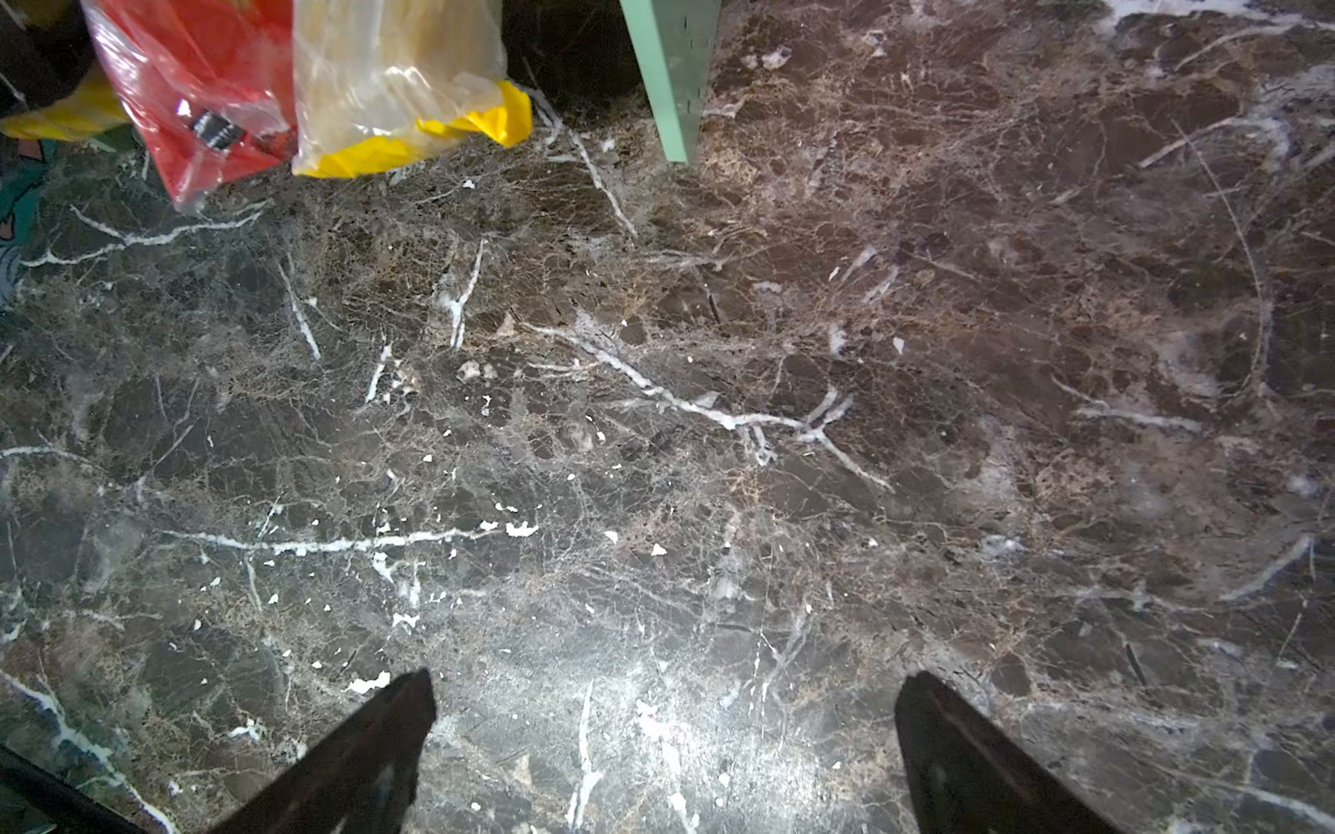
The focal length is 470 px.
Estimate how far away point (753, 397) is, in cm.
25.5
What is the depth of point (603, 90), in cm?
30.3
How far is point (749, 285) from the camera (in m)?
0.263
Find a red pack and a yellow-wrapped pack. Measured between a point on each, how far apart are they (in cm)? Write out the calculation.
Red pack: at (197, 62), depth ≈ 14.3 cm
Yellow-wrapped pack: at (396, 64), depth ≈ 13.3 cm
Difference in the image plane ≈ 6.6 cm
Depth difference = 14.3 - 13.3 = 1.0 cm
Straight-line distance = √(difference in the image plane² + depth difference²) = √(6.6² + 1.0²) = 6.7 cm
